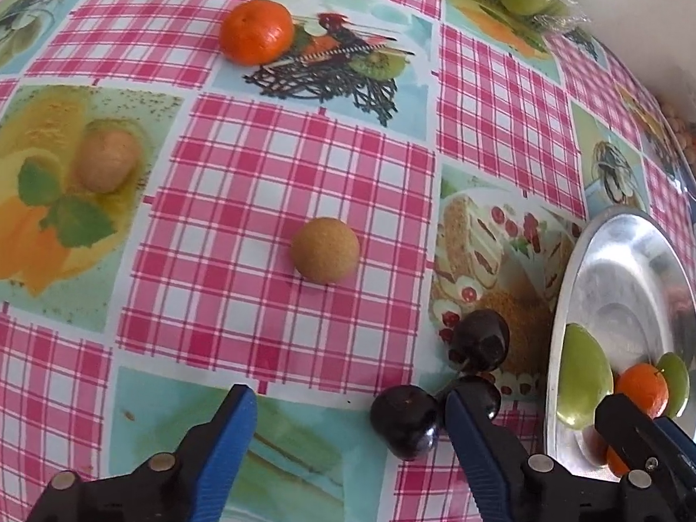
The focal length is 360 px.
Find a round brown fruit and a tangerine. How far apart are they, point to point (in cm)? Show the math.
Round brown fruit: pixel (325, 250), depth ≈ 12.9 cm
Tangerine: pixel (257, 29), depth ≈ 13.1 cm
Offset in the image plane ≈ 11.3 cm
Depth offset = 13.1 - 12.9 = 0.2 cm
Straight-line distance = √(offset in the image plane² + depth offset²) = √(11.3² + 0.2²) = 11.3 cm
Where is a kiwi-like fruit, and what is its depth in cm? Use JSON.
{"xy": [106, 159], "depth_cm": 11.0}
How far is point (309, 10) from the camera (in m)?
0.172
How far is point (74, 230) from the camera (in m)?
0.120
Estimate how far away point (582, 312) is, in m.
0.191
